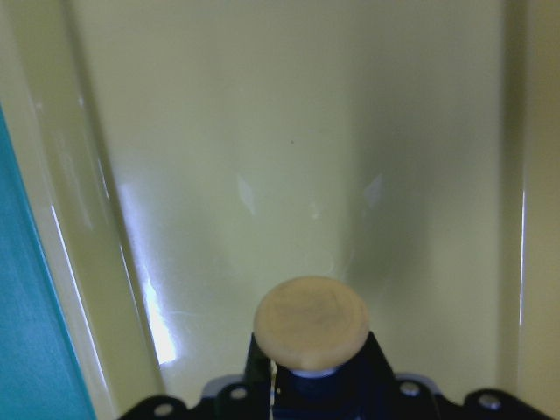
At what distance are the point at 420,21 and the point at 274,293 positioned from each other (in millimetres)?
142

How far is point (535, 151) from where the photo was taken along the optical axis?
0.200 metres

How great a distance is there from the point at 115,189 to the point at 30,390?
15.0 cm

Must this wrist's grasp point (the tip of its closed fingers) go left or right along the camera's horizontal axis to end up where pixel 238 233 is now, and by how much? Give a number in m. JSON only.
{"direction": "left", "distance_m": 0.035}

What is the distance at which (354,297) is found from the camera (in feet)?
0.462

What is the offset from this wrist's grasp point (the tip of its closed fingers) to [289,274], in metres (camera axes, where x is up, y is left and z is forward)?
(0.022, 0.008, 0.065)

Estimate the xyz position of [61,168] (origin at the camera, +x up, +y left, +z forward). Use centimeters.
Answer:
(2.0, 10.4, 19.1)

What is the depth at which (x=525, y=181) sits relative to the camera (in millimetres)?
204

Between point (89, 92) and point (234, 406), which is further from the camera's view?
point (89, 92)

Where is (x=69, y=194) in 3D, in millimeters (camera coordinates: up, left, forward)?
(7, 102, 195)

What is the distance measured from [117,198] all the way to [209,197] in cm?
4.9

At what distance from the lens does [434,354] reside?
0.236 metres

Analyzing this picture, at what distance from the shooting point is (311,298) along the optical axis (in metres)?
0.141

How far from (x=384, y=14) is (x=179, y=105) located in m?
0.107

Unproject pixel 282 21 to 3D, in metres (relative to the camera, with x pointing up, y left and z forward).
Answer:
(0.089, 0.000, 0.191)

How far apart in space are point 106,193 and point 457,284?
0.195m

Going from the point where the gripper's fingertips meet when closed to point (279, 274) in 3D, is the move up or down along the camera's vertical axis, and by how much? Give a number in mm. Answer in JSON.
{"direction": "up", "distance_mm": 22}

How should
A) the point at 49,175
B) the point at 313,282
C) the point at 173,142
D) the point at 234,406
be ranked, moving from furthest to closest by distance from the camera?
the point at 173,142, the point at 49,175, the point at 313,282, the point at 234,406

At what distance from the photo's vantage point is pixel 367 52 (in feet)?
0.635

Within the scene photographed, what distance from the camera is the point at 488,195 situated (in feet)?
0.687

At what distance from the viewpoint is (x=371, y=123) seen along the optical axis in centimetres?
20.2

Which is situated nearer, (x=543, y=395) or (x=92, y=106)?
(x=92, y=106)

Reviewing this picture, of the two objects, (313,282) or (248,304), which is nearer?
(313,282)

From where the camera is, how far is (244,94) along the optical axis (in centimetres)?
20.1

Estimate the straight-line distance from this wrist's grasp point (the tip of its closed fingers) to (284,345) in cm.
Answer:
3.9

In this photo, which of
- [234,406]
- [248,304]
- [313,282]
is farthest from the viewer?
[248,304]

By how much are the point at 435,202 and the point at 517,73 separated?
7.1 centimetres
